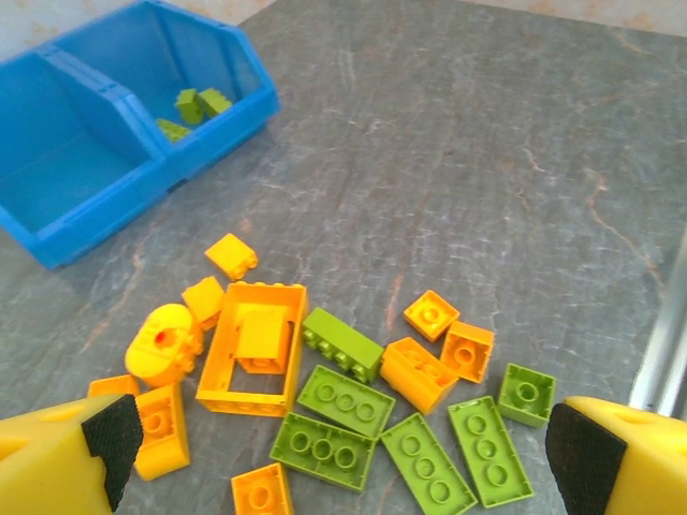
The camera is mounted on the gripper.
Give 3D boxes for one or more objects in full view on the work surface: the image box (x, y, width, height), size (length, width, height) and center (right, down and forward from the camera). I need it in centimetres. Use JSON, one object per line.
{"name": "orange rounded toy block", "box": [125, 304, 78, 83], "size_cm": [6.0, 4.4, 3.4], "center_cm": [-13.9, 7.5, 33.6]}

